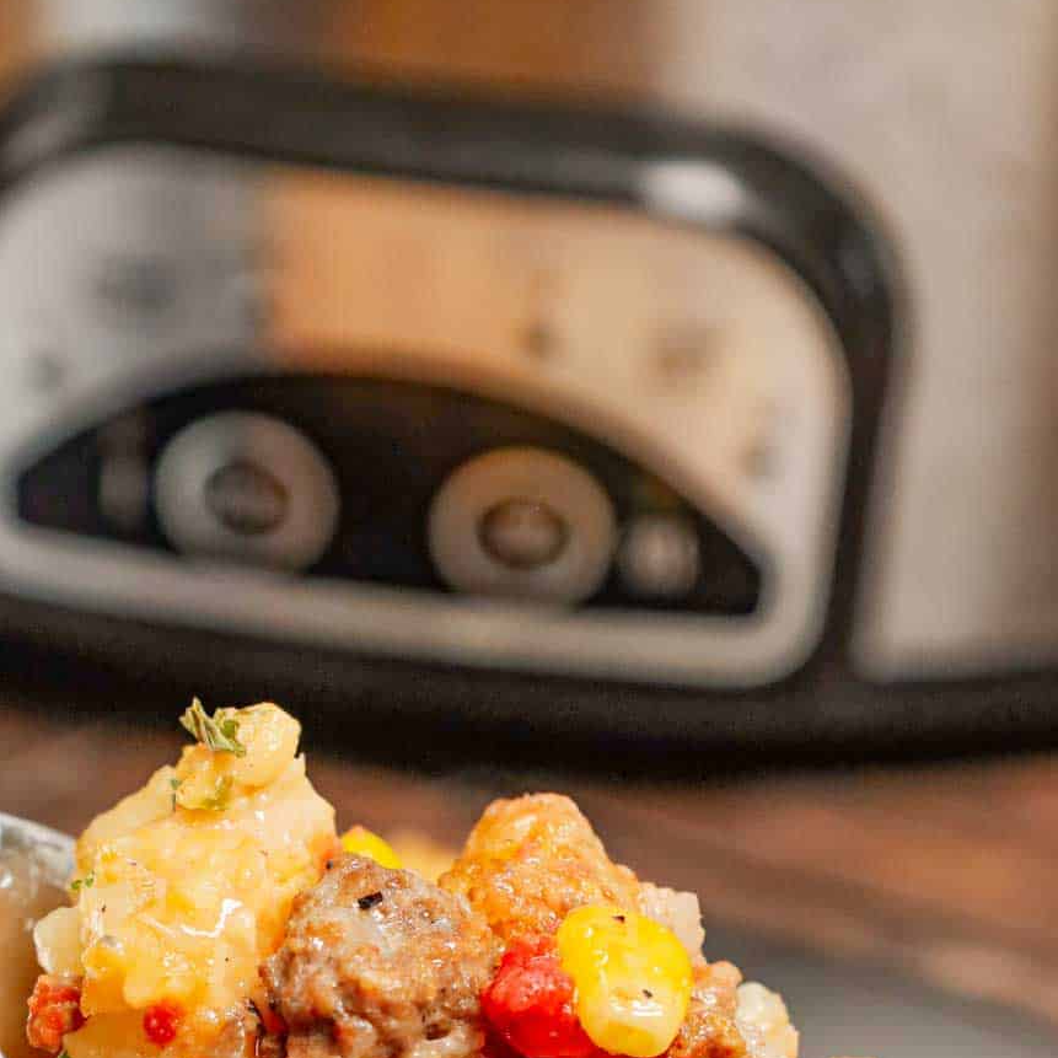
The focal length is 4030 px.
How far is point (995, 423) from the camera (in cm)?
45.9
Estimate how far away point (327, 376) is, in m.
0.460
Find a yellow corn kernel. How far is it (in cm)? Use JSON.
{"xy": [626, 978], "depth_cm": 28.1}
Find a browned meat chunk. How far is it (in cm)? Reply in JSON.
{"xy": [376, 989], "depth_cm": 27.8}
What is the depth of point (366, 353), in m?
0.456
